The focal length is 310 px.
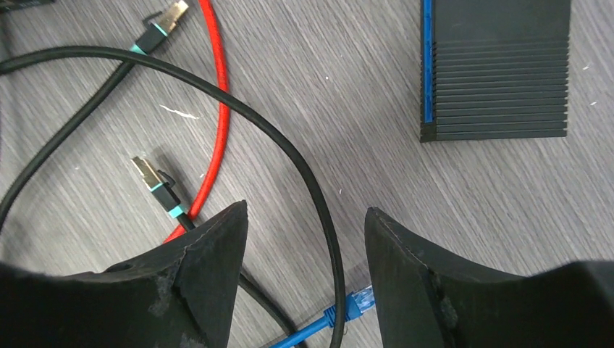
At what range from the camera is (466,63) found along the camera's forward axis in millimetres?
158

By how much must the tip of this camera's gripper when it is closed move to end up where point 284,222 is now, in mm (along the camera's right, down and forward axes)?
(-13, 13, 51)

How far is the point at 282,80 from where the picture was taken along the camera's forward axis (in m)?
0.19

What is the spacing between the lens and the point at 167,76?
0.642ft

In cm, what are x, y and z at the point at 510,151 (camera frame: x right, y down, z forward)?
(12.0, -1.4, 18.5)

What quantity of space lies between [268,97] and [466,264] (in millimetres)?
149

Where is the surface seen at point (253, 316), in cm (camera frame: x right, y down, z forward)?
(-3.7, 9.5, 20.9)

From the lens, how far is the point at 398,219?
195mm

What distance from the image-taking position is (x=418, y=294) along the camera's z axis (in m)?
0.07

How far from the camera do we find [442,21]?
157 millimetres

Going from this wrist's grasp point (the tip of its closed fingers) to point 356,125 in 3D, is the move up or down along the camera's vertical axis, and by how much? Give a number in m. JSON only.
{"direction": "up", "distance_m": 0.047}

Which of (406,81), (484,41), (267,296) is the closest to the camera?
(484,41)

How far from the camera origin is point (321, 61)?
0.616 feet

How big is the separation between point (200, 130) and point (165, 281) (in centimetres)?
14.6

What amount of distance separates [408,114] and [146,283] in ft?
0.55

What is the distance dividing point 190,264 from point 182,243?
0.02 m

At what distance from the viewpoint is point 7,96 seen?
0.20 meters

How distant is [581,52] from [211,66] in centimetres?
21.6

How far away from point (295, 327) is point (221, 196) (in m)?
0.10

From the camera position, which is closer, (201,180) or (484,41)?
(484,41)

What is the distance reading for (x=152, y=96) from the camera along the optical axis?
0.648ft

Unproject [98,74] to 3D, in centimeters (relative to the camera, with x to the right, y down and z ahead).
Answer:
(-13.4, -6.4, 19.8)

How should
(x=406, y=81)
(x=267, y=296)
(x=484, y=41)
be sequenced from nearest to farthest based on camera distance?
1. (x=484, y=41)
2. (x=406, y=81)
3. (x=267, y=296)

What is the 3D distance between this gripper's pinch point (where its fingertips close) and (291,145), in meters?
0.05

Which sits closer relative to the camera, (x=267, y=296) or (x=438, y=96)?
(x=438, y=96)

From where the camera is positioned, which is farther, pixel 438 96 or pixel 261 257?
pixel 261 257

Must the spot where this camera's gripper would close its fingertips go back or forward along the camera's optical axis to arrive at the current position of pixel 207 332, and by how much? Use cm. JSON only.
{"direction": "back", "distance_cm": 5.6}
